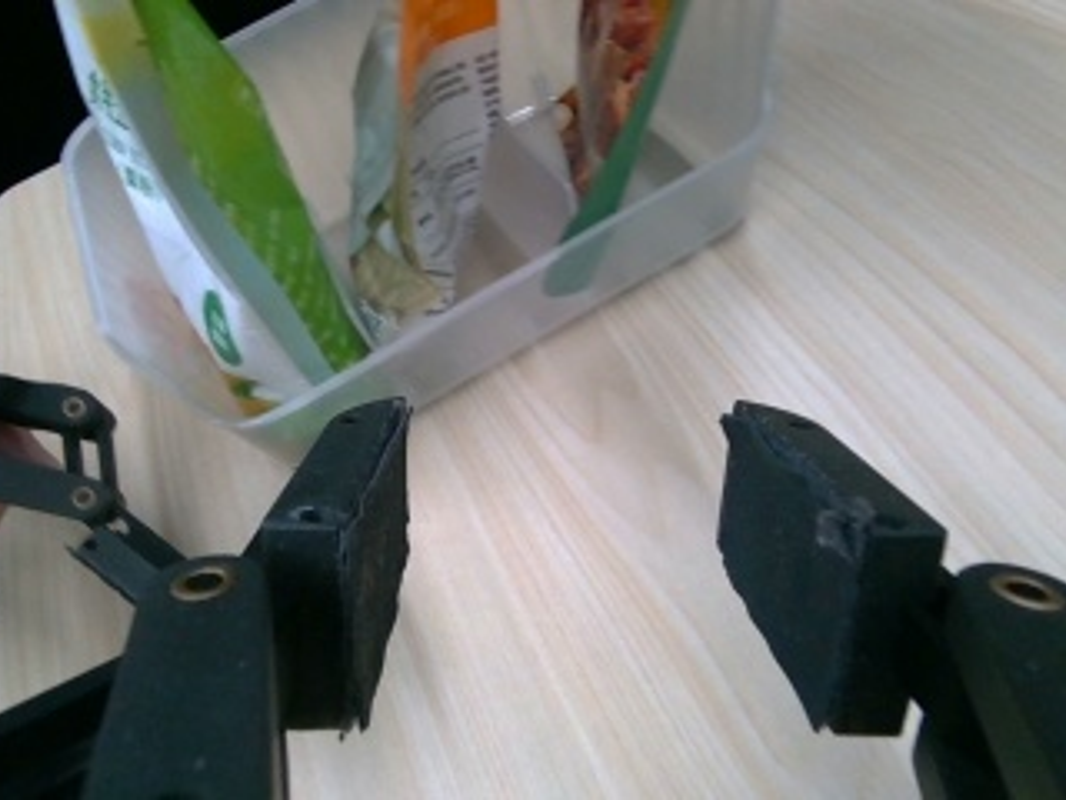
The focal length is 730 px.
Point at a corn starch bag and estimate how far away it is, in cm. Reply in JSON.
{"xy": [431, 75], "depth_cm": 23.5}
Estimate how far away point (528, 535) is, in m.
0.247
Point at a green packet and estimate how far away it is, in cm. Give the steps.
Position in the image: (291, 325)
Endpoints: (139, 215), (282, 153)
Size in the image = √((282 − 139)² + (215 − 153)²) = 156 px
Actual size ≈ 5.0 cm
Depth = focal length × actual size / size in the image = 730 × 5.0 / 156 = 23.4 cm
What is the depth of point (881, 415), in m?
0.239
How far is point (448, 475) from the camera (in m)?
0.267
